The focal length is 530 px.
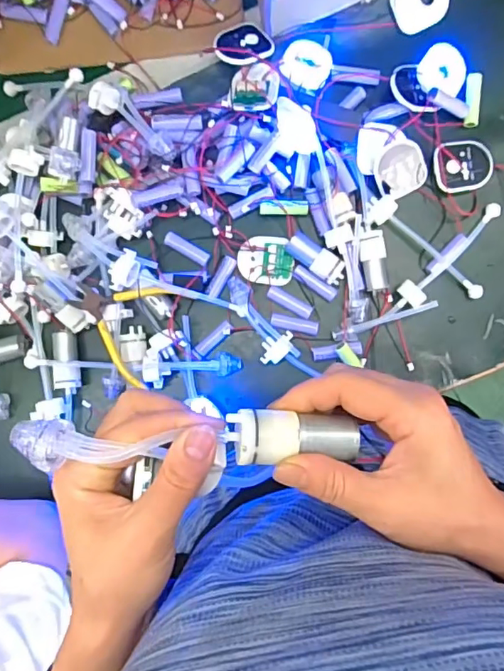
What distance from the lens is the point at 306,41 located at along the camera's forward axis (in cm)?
55.4

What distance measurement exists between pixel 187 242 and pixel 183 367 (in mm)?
132

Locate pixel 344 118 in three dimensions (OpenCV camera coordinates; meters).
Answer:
(0.096, -0.225, 0.548)

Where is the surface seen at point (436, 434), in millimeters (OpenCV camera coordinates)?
(84, 45, 237)

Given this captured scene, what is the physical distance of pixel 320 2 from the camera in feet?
1.87

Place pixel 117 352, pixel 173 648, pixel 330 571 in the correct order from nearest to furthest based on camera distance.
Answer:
pixel 173 648, pixel 330 571, pixel 117 352

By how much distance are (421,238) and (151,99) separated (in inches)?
12.48

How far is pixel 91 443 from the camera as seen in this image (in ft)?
0.82

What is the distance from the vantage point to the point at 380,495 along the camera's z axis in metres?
0.24

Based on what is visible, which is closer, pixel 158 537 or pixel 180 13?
pixel 158 537

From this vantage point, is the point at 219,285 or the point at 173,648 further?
the point at 219,285

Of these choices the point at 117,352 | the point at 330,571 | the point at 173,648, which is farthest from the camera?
the point at 117,352

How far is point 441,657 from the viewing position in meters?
0.16

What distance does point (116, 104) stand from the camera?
543 mm

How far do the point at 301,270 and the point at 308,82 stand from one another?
0.625ft

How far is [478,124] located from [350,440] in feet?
1.46

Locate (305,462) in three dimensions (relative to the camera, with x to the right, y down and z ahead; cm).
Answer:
(2.5, 5.9, 24.6)

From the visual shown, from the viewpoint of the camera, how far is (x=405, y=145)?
531mm

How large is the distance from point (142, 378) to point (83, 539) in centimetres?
29.9

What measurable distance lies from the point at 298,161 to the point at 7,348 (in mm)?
367

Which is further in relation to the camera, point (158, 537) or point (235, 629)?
point (158, 537)

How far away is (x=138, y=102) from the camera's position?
0.56m

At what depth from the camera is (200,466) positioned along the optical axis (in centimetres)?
24.6
